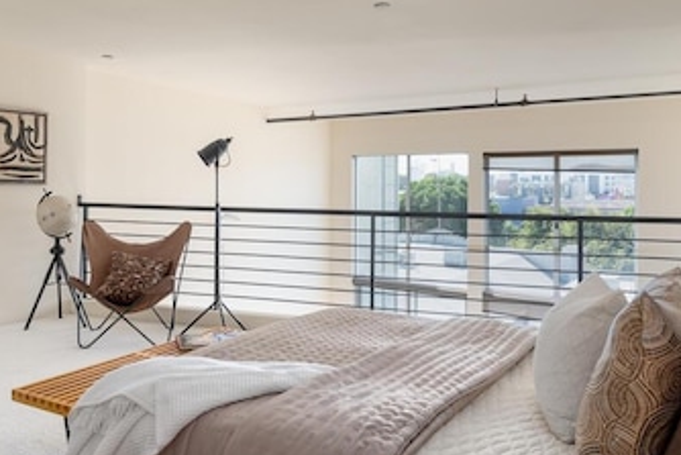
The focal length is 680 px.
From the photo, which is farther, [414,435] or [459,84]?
[459,84]

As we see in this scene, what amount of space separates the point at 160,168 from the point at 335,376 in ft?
17.0

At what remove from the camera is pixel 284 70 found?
588 centimetres

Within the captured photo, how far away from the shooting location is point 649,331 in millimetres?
1290

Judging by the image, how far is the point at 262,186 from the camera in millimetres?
8065

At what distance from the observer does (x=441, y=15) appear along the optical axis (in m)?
4.21

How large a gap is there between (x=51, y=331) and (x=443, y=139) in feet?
17.2

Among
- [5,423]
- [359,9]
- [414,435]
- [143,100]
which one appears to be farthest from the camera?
[143,100]

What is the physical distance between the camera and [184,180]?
686cm

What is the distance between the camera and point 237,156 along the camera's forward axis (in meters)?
7.66

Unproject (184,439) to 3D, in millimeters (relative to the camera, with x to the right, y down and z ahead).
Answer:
(-347, 470, 1468)

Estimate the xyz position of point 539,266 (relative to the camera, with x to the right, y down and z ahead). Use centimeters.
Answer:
(232, 47, 831)

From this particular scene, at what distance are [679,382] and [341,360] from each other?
98 centimetres

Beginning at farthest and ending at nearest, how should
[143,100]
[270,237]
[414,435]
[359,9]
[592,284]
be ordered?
[270,237] > [143,100] > [359,9] > [592,284] > [414,435]

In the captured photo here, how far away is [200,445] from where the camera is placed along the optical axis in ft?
4.74

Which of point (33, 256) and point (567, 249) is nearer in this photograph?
point (33, 256)

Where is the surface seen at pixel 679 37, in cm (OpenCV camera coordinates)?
(224, -126, 483)

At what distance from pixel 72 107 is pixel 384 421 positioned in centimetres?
483

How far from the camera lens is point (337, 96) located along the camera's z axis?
283 inches

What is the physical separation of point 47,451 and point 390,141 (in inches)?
264

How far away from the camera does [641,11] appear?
4187mm

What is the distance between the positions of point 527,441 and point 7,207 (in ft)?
15.2

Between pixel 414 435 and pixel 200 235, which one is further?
pixel 200 235
